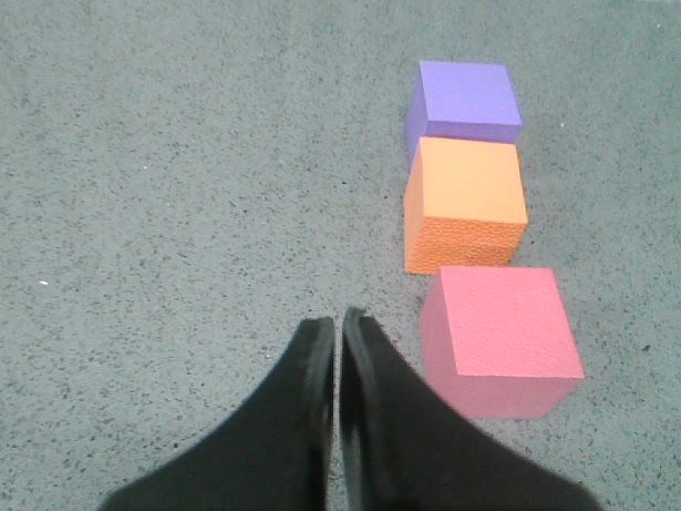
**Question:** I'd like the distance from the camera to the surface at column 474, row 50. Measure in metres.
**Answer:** roughly 0.486 metres

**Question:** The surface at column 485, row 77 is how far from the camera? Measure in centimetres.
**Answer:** roughly 37.1 centimetres

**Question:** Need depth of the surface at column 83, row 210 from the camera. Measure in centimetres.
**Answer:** roughly 35.4 centimetres

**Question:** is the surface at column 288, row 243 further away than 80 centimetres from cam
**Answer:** no

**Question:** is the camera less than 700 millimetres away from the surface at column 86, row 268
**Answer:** yes

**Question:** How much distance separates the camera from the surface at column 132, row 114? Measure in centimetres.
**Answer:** roughly 40.7 centimetres

